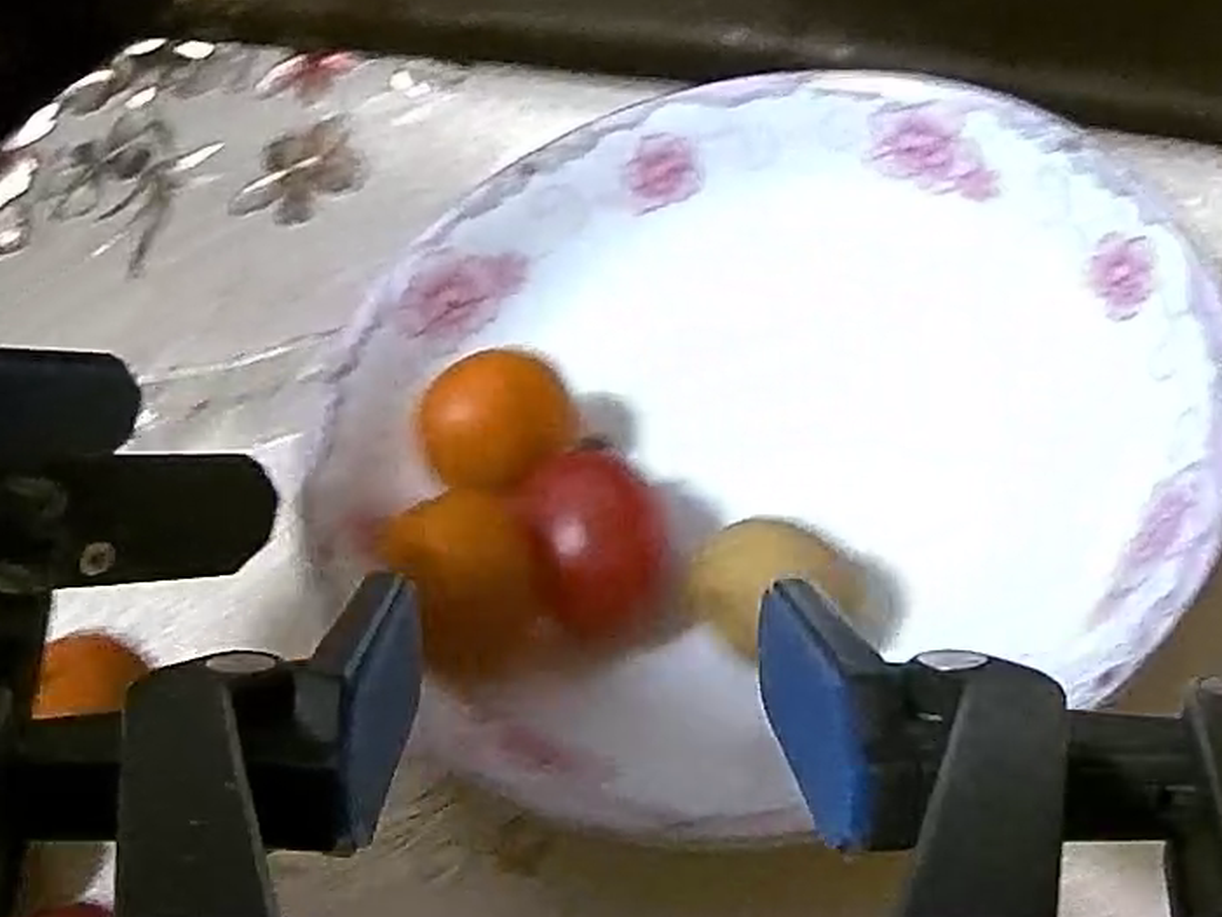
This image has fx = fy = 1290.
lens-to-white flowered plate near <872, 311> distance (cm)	27.5
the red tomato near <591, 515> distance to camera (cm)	22.6
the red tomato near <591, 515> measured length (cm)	3.4
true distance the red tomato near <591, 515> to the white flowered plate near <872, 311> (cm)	8.5
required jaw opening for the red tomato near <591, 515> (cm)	2.2
